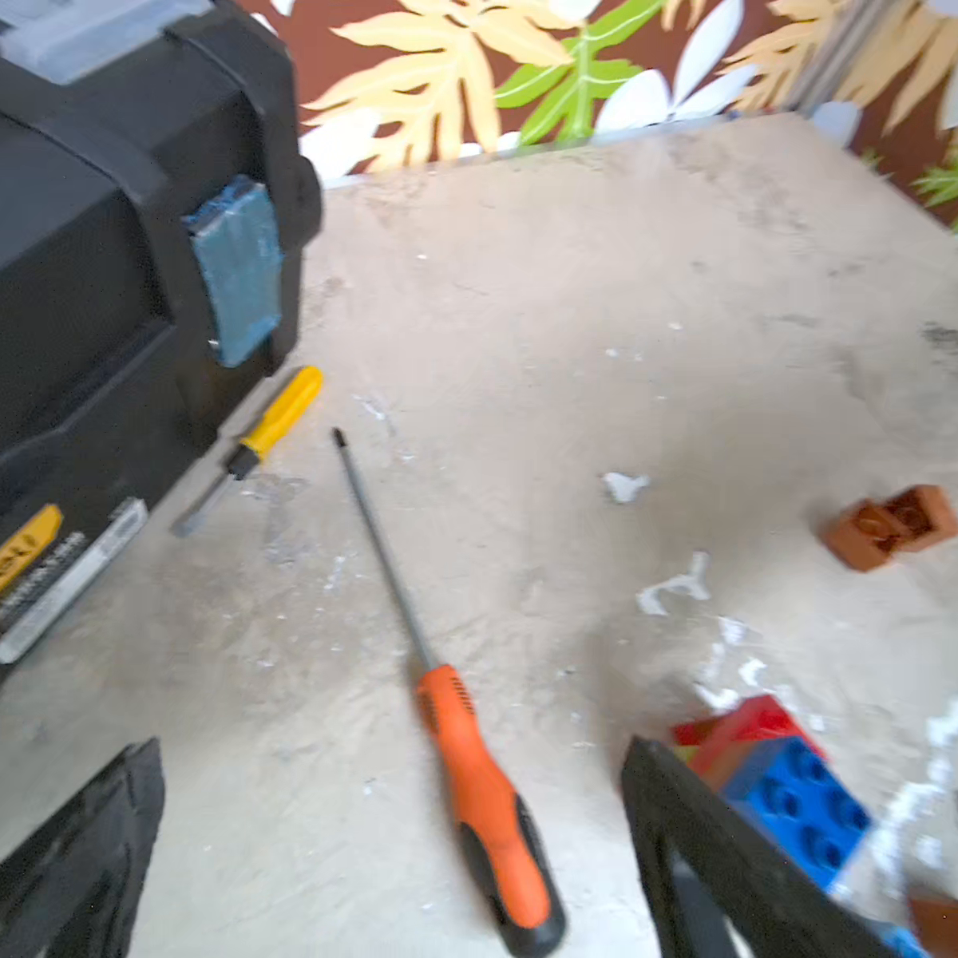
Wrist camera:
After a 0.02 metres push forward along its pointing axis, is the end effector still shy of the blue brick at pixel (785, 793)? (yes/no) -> yes
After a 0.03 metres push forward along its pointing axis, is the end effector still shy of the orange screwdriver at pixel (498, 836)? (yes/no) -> yes
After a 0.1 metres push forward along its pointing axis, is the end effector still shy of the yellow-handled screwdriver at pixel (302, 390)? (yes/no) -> yes
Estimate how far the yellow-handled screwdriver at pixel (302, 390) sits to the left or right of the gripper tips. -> left by 6.1 centimetres
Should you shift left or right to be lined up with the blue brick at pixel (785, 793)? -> right
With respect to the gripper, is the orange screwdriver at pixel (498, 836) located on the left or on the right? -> right
